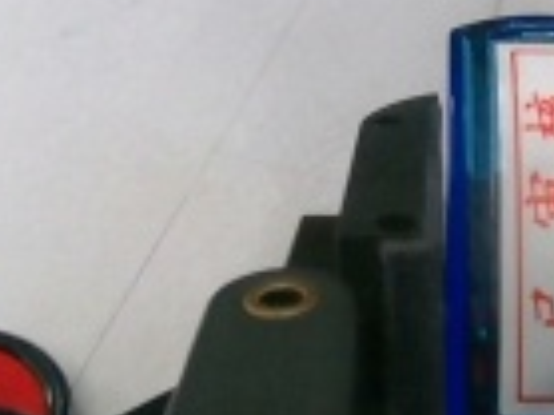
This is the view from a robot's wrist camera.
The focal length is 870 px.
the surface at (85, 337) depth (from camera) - 29.4cm
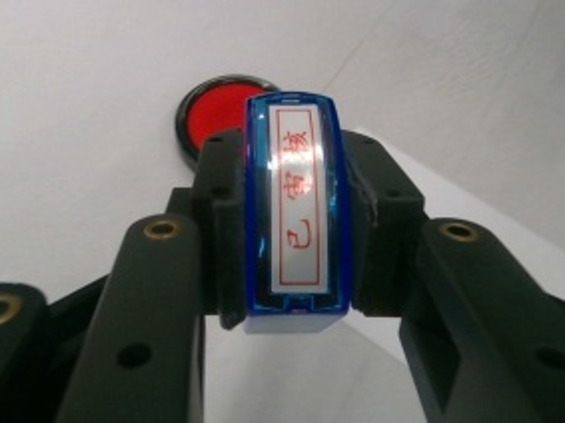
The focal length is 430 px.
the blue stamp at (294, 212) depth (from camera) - 9.7cm
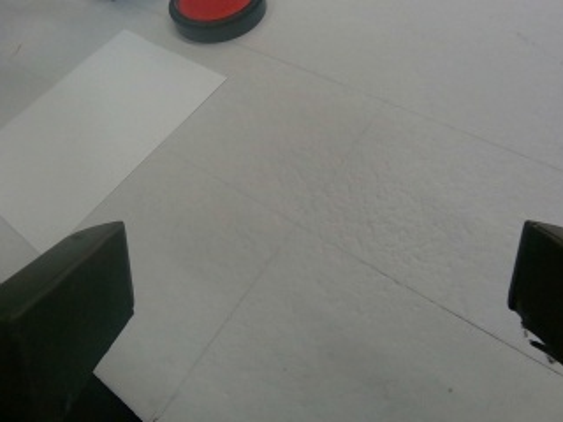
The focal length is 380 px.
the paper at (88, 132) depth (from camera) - 23.8cm
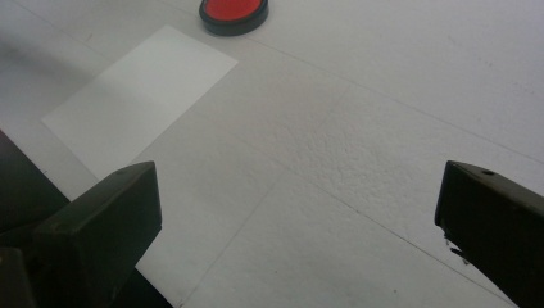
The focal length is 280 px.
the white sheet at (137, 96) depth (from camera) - 24.2cm
